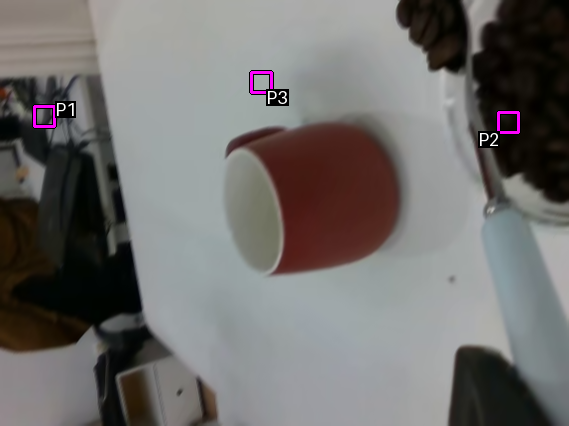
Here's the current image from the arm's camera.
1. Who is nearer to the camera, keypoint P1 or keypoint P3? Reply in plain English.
It looks like keypoint P3 is nearer.
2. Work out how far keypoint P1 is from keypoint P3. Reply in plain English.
54.6 inches or so.
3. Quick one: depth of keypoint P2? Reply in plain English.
Its depth is about 8.2 inches.
